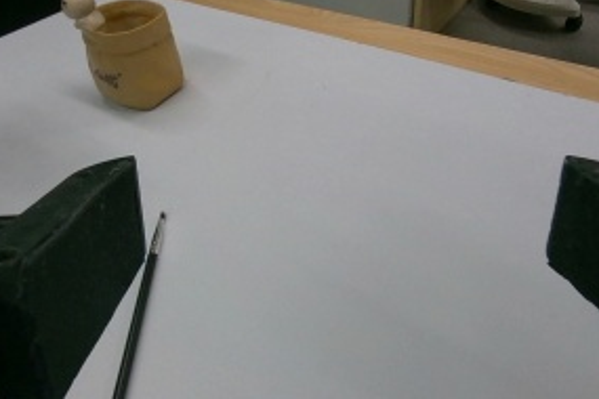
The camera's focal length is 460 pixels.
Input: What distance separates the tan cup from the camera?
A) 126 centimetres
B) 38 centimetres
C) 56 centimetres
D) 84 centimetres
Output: B
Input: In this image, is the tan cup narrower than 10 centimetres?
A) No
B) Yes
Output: B
